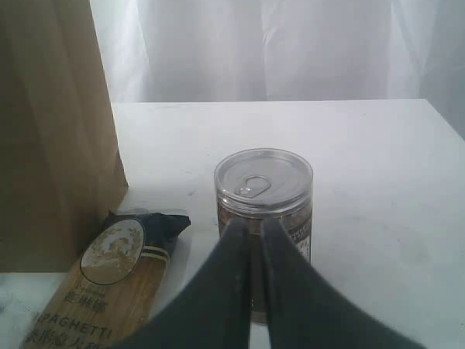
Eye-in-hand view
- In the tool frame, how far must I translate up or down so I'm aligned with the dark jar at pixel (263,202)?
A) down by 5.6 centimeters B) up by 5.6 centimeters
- A) down by 5.6 centimeters
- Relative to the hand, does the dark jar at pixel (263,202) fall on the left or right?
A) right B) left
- A) right
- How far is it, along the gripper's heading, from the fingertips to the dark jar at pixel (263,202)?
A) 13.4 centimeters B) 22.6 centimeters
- A) 13.4 centimeters
